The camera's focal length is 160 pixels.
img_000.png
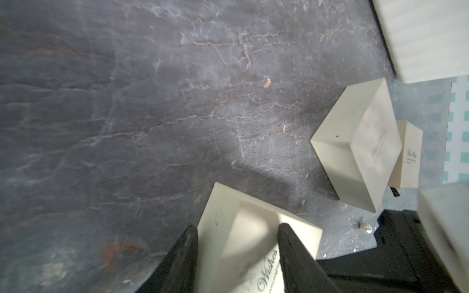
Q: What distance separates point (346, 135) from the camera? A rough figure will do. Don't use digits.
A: fourteen centimetres
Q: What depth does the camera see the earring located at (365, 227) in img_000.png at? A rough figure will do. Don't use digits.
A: twenty-three centimetres
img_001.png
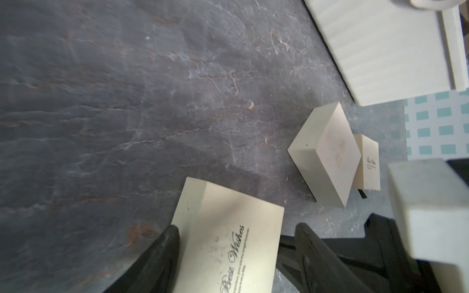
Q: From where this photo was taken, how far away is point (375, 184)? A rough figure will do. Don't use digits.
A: twenty-seven centimetres
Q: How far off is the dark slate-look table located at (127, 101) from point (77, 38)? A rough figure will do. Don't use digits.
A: four centimetres
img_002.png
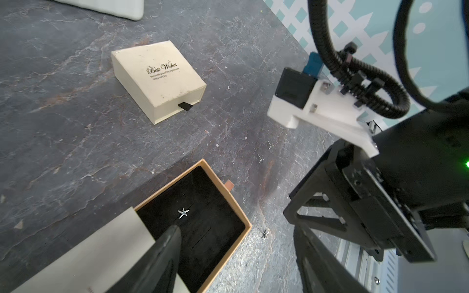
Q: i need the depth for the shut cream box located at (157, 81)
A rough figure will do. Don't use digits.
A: nineteen centimetres
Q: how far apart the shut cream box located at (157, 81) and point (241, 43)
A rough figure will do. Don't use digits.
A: twenty-six centimetres
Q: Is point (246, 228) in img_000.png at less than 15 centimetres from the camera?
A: yep
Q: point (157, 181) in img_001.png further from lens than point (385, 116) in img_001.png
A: nope
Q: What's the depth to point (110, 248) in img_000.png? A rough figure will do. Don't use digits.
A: eight centimetres
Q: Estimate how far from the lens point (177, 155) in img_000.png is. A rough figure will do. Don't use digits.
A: ten centimetres
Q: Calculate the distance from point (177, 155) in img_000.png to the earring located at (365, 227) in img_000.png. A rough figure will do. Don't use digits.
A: twenty-eight centimetres
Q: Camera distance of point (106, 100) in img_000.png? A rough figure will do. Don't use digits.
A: eight centimetres
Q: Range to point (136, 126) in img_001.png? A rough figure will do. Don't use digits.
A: eleven centimetres
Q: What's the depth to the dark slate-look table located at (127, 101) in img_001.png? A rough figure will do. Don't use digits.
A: eleven centimetres
